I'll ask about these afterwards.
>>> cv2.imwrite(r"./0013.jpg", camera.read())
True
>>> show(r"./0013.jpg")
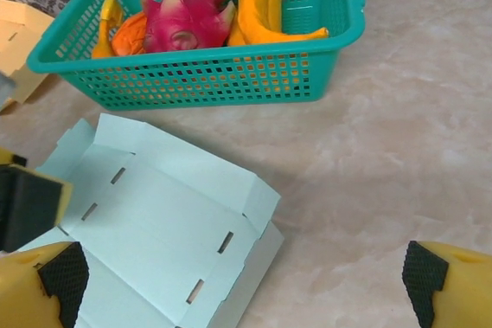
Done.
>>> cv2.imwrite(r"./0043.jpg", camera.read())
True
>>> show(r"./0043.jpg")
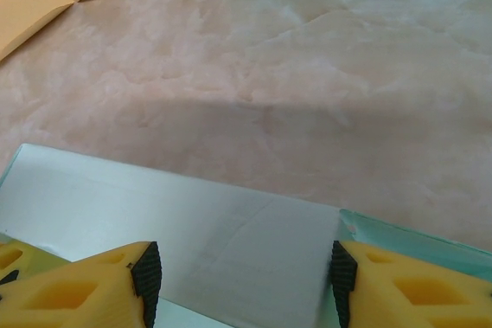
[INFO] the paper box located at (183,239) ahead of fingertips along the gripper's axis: 1.5 centimetres
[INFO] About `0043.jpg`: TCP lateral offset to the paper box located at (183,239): Left 2.0 centimetres
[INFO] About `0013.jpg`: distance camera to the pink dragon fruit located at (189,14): 38.3 centimetres
